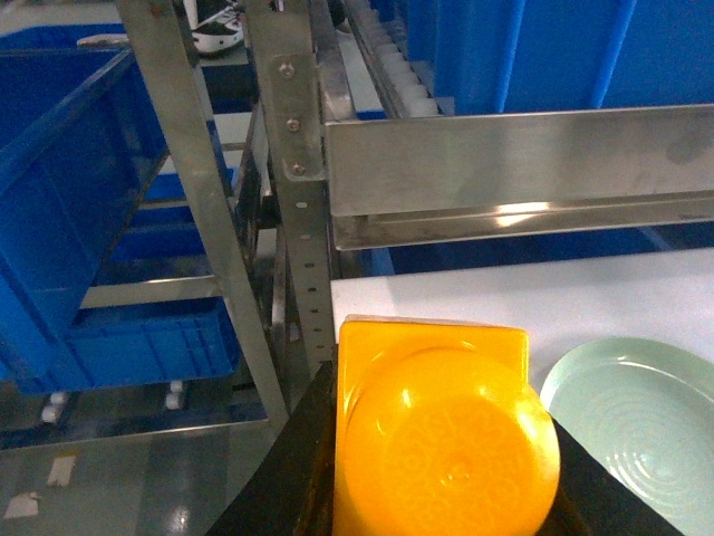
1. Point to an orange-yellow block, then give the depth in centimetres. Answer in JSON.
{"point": [446, 436], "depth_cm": 6.3}
